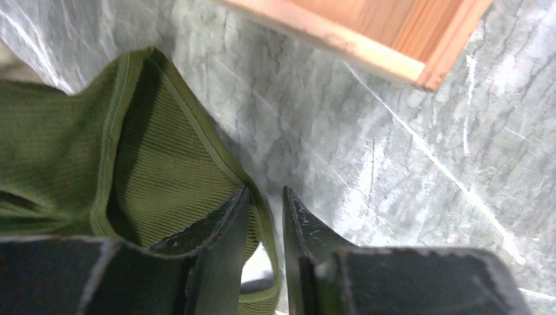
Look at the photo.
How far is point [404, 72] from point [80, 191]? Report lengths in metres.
~0.166 m
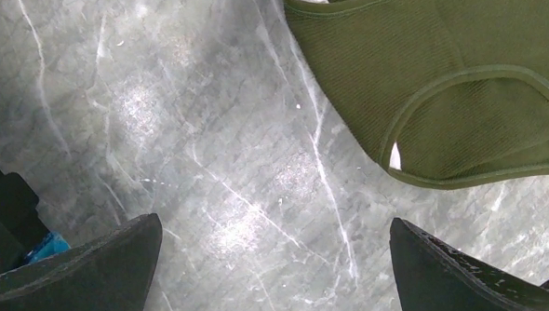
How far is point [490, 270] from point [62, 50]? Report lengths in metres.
~0.226 m
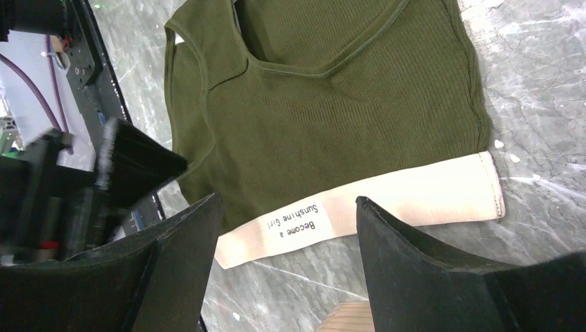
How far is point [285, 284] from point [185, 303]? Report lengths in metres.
~0.186 m
